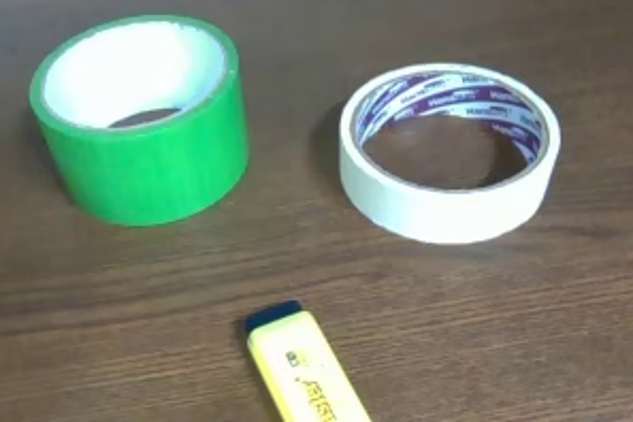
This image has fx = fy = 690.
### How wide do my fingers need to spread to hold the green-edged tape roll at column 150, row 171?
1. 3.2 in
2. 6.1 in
1

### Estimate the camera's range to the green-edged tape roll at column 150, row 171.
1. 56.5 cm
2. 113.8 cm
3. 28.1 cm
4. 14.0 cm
3

